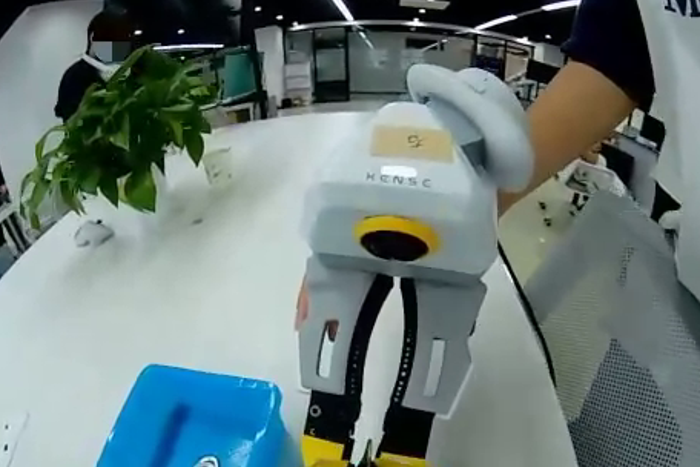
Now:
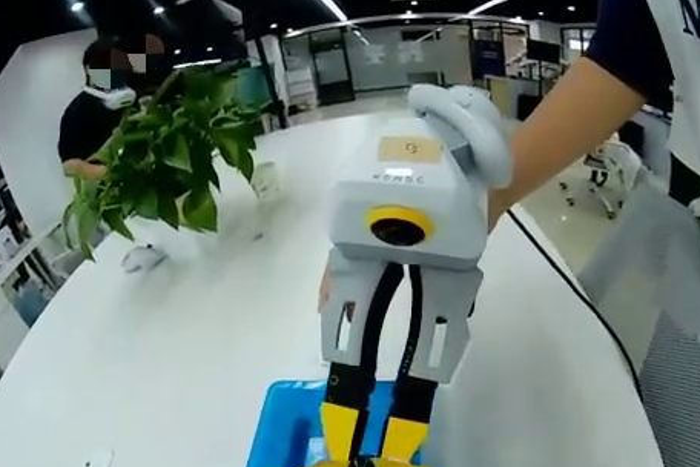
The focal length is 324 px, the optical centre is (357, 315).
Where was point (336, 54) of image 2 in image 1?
[338, 53]
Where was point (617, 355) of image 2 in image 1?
[550, 383]
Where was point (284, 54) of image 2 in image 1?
[286, 47]
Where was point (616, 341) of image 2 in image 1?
[549, 367]
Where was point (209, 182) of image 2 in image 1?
[152, 162]
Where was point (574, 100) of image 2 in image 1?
moved
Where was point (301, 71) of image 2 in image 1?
[300, 66]
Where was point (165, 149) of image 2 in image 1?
[115, 127]
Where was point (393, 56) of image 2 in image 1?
[395, 61]
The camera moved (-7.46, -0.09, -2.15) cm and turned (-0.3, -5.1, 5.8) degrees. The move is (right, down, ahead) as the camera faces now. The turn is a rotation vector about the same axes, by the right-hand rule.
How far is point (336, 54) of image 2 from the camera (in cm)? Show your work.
Same point in image 1: (338, 53)
Lens distortion: too large to triangulate
Depth by eye ≈ 474.9 cm
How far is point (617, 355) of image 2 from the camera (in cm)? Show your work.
Same point in image 1: (550, 383)
Lens distortion: too large to triangulate
Depth by eye ≈ 26.7 cm
